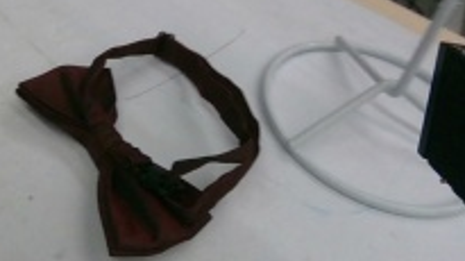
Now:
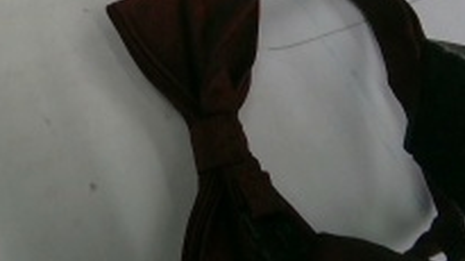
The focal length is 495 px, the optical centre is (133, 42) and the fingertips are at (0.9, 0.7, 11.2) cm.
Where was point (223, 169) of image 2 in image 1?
[109, 150]
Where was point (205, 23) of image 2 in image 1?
[80, 83]
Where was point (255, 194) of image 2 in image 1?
[132, 155]
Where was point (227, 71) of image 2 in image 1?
[99, 103]
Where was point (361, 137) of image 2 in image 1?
[195, 130]
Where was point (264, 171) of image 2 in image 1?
[135, 147]
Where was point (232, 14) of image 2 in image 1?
[94, 70]
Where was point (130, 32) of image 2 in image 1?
[34, 101]
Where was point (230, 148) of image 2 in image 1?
[111, 140]
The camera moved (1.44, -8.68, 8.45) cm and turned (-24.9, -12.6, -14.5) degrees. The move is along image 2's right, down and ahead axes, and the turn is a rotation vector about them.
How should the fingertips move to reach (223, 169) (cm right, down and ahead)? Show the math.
Match in image 1: (109, 150)
Lens distortion: small
Corrected for the turn = (109, 150) rotated by (24.9, 12.6, 14.5) degrees = (220, -63)
Shift in y = -63 - 169 = -232 px
Pixels from centre = -63 - 42 = -105 px
Depth = (focal length * move down - pixels from centre * move ahead) / shift = (495 * (-8.68) - (-105) * 8.45) / (-232) = (-4296.6 - (-887.25)) / (-232) = -3409.35 / (-232) = 14.7 cm
Right of the camera = (x - centre x) * depth / focal length = (223 - 133) * 14.7 / 495 = 2.7 cm
Down from the camera = (y - centre y) * depth / focal length = (169 - 42) * 14.7 / 495 = 3.8 cm
From the fingertips = (right, down, depth) - fingertips = (2.7, 3.8, 14.7) - (0.9, 0.7, 11.2) = (1.8, 3.1, 3.5) cm
Would the fingertips close on that exact spot? no
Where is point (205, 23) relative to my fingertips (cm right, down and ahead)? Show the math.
Match in image 1: (80, 83)
Lens distortion: small
Corrected for the turn = (80, 83) rotated by (24.9, 12.6, 14.5) degrees = (210, -140)
Shift in y = -140 - 23 = -163 px
Pixels from centre = -140 - 42 = -182 px
Depth = (focal length * move down - pixels from centre * move ahead) / shift = (495 * (-8.68) - (-182) * 8.45) / (-163) = (-4296.6 - (-1537.9)) / (-163) = -2758.7 / (-163) = 16.9 cm
Right of the camera = (x - centre x) * depth / focal length = (205 - 133) * 16.9 / 495 = 2.5 cm
Down from the camera = (y - centre y) * depth / focal length = (23 - 42) * 16.9 / 495 = -0.6 cm
From the fingertips = (right, down, depth) - fingertips = (2.5, -0.6, 16.9) - (0.9, 0.7, 11.2) = (1.6, -1.3, 5.7) cm
Would the fingertips close on that exact spot? no
